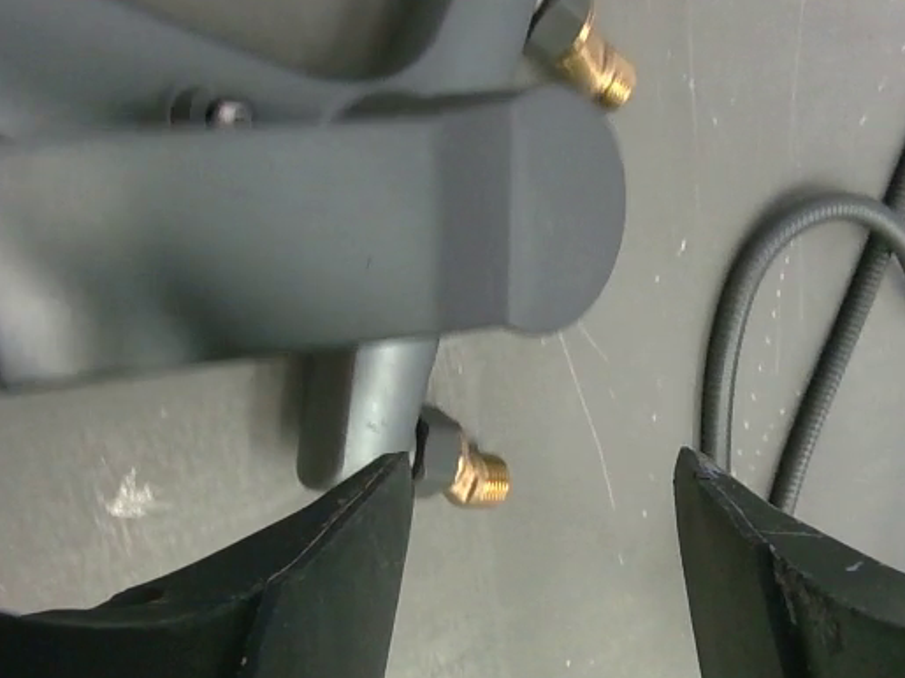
Prompt: Could you work out how far sideways the hand needs to shift to line up with the ribbed hose, in mm? A rough figure will do. Return JSON. Positive means right.
Response: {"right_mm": 192}

Prompt: Ignoring left-right and up-down, how far ahead of the fingers along the tool axis is the ribbed hose, in mm? A rough figure will do. Return JSON.
Response: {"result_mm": 221}

